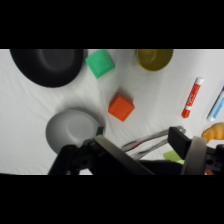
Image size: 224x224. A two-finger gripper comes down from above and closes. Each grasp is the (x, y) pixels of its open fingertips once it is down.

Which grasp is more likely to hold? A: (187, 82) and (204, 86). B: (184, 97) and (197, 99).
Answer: B

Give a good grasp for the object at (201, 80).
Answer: [[185, 97], [196, 99]]

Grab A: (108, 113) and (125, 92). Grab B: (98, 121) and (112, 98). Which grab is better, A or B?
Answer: A

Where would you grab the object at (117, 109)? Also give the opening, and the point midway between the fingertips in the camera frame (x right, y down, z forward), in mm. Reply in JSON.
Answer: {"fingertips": [[110, 98], [131, 113]], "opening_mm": 80, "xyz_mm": [26, -22, 367]}

